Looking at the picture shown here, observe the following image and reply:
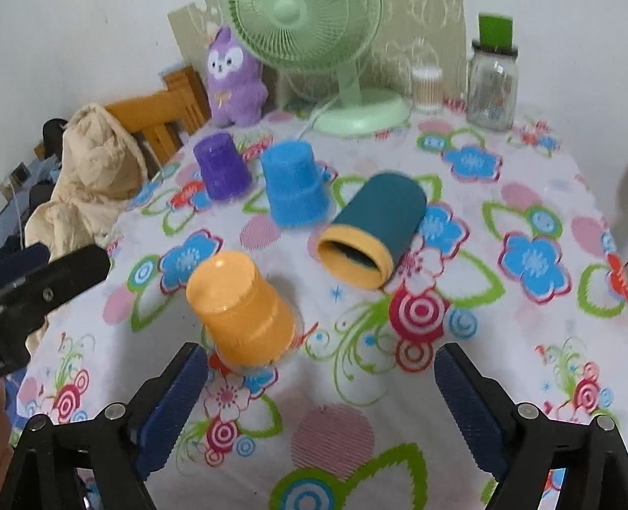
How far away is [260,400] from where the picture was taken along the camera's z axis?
21.9 centimetres

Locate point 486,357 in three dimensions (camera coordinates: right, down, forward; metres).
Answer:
(0.131, 0.078, 0.201)

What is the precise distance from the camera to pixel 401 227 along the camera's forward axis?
0.251 m

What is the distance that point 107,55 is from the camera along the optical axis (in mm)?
565

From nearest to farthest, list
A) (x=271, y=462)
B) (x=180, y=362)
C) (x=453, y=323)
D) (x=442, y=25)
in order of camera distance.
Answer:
(x=180, y=362) → (x=271, y=462) → (x=453, y=323) → (x=442, y=25)

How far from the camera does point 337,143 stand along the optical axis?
44.5 cm

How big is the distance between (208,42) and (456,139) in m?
0.509

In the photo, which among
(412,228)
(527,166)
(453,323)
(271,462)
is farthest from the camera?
(527,166)

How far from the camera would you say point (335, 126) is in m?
0.461

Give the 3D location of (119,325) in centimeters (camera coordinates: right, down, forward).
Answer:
(-22.5, 7.9, 29.9)

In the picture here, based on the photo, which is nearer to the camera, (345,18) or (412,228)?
(412,228)

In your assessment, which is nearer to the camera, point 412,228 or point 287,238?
point 412,228

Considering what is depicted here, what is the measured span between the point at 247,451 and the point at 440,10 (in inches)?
25.93

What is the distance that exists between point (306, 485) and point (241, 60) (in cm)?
61.9

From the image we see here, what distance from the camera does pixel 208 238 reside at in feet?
1.177

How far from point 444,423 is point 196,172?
49.0 centimetres

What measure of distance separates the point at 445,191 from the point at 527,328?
0.183 meters

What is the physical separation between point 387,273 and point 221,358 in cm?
15.8

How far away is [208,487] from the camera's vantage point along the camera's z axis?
0.574ft

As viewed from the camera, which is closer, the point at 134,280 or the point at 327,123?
the point at 134,280

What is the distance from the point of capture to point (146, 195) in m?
0.479

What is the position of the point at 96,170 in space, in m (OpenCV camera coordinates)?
(-0.540, -0.213, 0.609)

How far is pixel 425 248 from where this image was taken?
0.926 ft
